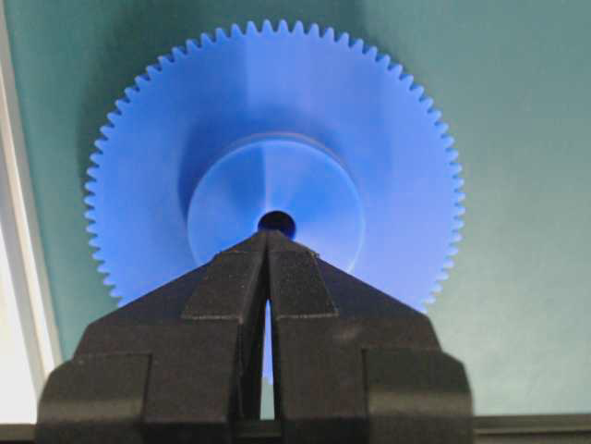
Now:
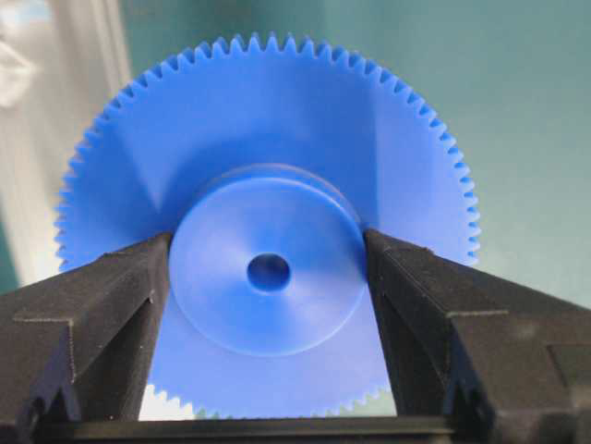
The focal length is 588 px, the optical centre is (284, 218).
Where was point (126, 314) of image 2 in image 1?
on the gripper
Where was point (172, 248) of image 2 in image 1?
moved
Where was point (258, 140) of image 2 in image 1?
out of view
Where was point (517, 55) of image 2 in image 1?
out of view
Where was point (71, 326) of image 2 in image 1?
on the gripper
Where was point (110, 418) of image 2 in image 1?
on the gripper
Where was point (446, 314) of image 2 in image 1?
on the gripper
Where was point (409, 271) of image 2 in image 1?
on the gripper
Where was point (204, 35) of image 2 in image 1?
out of view
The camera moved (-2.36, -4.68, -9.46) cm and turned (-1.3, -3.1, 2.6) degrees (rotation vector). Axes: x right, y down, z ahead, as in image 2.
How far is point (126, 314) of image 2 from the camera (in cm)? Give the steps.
In image 1: it moves with the camera, so can't triangulate
Depth by eye: about 12.8 cm
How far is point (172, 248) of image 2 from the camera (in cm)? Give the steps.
In image 1: it moved, so can't triangulate
Depth by eye: about 15.5 cm
